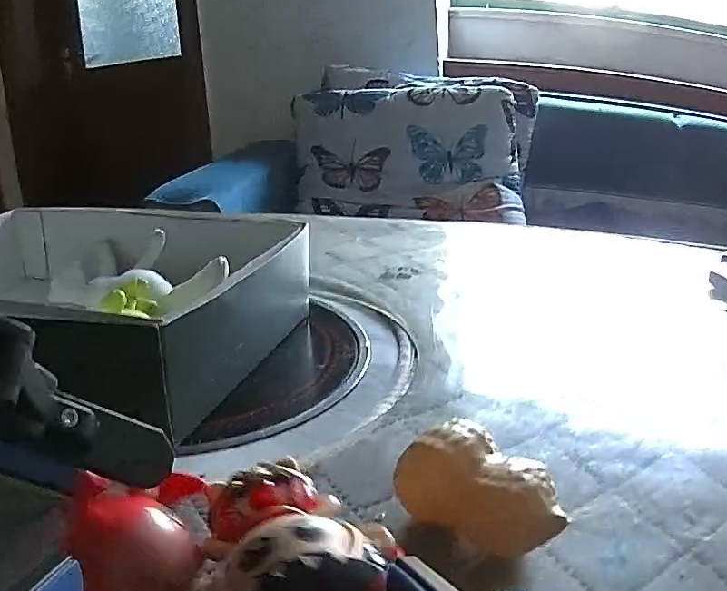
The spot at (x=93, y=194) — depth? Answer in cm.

~257.7 cm

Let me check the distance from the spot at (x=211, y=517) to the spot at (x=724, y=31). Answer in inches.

~113.9 in

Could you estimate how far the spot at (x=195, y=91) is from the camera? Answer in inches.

~86.0 in

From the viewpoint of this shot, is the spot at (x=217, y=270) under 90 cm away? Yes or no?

Yes

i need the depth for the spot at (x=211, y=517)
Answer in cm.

~21.5 cm

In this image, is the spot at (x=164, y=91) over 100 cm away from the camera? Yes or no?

Yes

